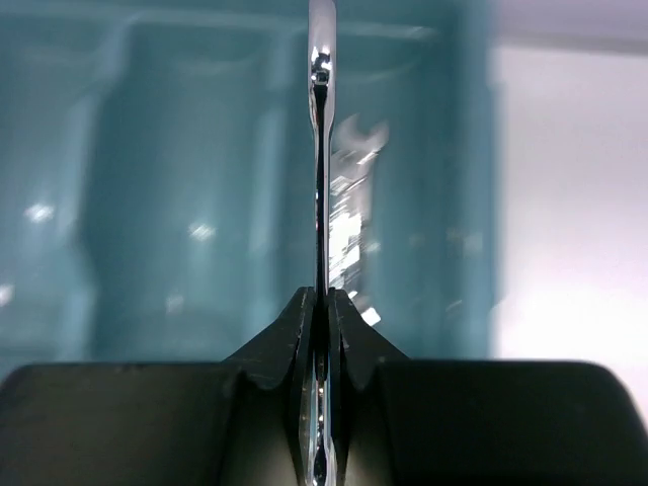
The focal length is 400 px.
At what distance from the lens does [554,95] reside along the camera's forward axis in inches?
13.49

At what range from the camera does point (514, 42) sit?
0.346 metres

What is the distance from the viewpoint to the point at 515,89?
1.123ft

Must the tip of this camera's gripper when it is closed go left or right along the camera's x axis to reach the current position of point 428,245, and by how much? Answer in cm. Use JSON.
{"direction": "right", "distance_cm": 7.3}

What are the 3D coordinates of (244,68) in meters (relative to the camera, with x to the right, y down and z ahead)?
(-0.058, -0.132, 0.303)

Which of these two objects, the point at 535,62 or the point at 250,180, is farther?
the point at 535,62

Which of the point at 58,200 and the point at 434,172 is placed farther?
the point at 58,200

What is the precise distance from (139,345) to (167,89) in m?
0.201

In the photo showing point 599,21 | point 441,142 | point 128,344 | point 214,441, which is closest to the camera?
point 214,441

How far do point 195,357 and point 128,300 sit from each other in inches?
2.60

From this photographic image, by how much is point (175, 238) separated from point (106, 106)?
0.362 ft

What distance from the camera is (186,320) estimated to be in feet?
0.971

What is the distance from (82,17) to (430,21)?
0.241m

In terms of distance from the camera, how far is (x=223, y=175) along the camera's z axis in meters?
0.311

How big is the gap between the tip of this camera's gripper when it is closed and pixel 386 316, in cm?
15.7

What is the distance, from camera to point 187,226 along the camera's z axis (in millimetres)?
306

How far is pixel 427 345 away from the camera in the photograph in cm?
25.9

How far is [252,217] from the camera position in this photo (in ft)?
0.996

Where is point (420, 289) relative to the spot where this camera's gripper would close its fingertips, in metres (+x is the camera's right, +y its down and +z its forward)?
(0.068, 0.011, 0.121)

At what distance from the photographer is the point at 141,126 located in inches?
12.19

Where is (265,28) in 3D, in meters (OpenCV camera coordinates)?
(-0.039, -0.150, 0.280)

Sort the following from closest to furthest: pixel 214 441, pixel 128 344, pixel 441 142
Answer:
pixel 214 441 → pixel 441 142 → pixel 128 344

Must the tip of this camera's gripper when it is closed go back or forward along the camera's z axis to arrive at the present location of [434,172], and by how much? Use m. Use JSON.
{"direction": "forward", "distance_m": 0.122}

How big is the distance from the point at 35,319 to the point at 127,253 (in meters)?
0.081

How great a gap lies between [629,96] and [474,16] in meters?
0.198

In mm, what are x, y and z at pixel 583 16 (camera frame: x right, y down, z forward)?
(212, -181, 318)

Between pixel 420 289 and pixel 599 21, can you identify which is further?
pixel 599 21
